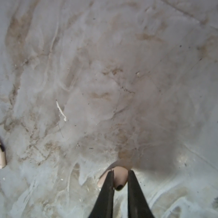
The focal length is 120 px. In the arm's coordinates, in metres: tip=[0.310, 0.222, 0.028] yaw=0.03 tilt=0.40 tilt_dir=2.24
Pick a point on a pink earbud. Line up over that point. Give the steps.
Pink earbud: at (120, 177)
Spot straight below the gripper: (121, 172)
Offset right in the picture ≈ -0.001 m
Offset up in the picture ≈ -0.003 m
Picture right, in the arm's axes = (cos(yaw), sin(yaw)) = (cos(0.03), sin(0.03)) = (1.000, 0.030)
Picture up, in the arm's axes = (-sin(yaw), cos(yaw)) = (-0.030, 1.000)
Move = offset right × picture right + offset up × picture up = -0.001 × (1.000, 0.030) + (-0.003) × (-0.030, 1.000) = (-0.001, -0.003) m
Goal = tip + move = (0.310, 0.222) + (-0.001, -0.003) = (0.309, 0.219) m
Length of the move = √((-0.001)² + (-0.003)²) = 0.003 m
Lined up before the move (within 0.02 m)? 0.003 < 0.02, so yes
